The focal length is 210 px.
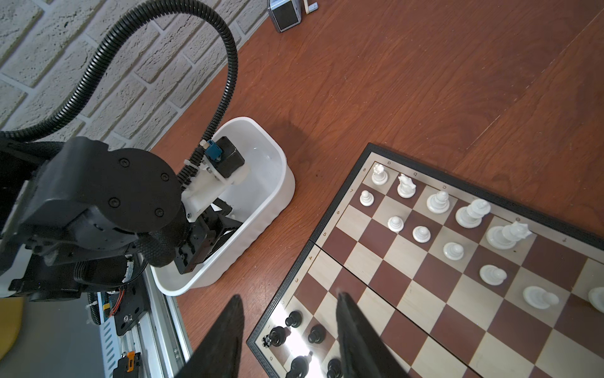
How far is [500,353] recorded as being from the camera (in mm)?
176

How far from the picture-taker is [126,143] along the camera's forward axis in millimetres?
576

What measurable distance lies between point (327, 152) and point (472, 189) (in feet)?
0.582

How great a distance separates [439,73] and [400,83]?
0.049 meters

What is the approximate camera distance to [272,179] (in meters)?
0.351

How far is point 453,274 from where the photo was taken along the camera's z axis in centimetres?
20.6

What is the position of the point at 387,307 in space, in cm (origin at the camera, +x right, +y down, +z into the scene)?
(10.1, 11.9, 21.8)

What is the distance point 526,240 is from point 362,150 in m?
0.184

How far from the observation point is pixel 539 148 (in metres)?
0.225

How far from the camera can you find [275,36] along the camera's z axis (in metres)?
0.486

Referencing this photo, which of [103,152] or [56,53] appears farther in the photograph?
[56,53]

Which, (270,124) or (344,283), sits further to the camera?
(270,124)

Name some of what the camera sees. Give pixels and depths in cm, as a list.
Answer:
- board (457, 294): 20.0 cm

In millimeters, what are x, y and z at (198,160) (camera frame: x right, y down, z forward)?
(-91, -23, 213)

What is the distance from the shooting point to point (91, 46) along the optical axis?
43.5cm

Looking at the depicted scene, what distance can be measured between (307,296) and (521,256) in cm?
20.8

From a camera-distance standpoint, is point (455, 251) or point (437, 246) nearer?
point (455, 251)

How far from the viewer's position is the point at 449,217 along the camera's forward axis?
22.3cm
